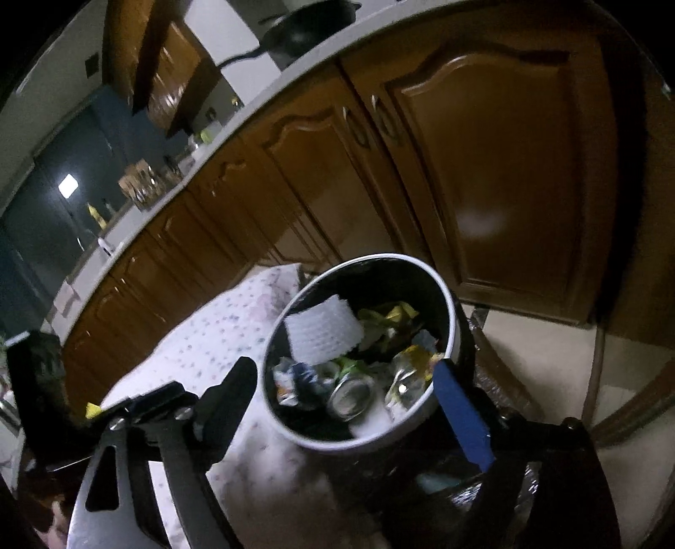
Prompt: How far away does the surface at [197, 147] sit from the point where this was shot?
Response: About 125.3cm from the camera.

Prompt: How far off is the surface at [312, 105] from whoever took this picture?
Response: It's 45.3cm away.

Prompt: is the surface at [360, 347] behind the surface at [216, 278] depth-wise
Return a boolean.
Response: false

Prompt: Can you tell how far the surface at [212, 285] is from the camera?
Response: Roughly 151.0cm.

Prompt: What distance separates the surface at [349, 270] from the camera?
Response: I'd say 29.4cm.

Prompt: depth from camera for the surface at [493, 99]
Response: I'd say 26.4cm.

